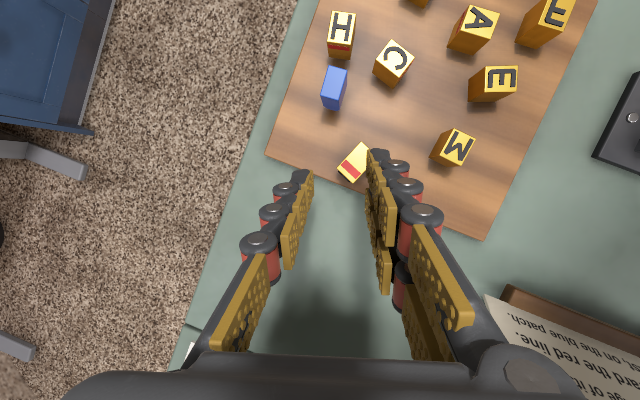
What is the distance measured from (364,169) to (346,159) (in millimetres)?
16

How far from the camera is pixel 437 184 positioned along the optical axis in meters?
0.235

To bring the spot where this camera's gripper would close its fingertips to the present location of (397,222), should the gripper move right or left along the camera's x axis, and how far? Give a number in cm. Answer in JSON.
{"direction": "right", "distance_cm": 2.1}

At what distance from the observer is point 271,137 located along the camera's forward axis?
244 mm

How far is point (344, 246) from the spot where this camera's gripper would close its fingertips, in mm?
98

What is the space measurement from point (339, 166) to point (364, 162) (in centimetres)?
1.9

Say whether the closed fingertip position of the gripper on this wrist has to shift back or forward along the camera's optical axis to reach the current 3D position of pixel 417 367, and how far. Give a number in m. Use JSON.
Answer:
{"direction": "back", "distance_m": 0.116}

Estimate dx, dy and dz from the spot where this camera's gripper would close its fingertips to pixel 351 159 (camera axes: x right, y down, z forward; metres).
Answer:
(0.013, -0.028, 0.049)

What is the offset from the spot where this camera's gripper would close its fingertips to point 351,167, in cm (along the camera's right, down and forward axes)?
(1.3, -2.2, 5.0)

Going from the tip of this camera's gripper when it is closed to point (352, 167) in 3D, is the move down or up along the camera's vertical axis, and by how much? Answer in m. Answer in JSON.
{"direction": "up", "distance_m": 0.022}

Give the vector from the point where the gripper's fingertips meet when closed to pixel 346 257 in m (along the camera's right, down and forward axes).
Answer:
(0.013, 0.054, 0.087)

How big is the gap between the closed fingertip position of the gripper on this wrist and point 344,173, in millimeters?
54

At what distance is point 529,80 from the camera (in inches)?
8.75

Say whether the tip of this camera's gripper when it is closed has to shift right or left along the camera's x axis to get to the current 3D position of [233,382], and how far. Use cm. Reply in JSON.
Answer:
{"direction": "left", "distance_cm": 2.6}

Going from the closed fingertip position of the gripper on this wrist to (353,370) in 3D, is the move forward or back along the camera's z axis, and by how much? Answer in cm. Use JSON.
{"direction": "back", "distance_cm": 11.6}

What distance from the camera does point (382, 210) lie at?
11.5 cm

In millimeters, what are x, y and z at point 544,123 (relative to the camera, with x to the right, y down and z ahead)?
(182, -62, 231)

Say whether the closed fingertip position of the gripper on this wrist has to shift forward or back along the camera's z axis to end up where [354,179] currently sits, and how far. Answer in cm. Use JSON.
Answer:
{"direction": "forward", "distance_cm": 5.0}

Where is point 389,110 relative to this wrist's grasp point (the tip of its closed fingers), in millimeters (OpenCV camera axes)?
(46, -70, 65)

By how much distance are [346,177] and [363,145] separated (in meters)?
0.027
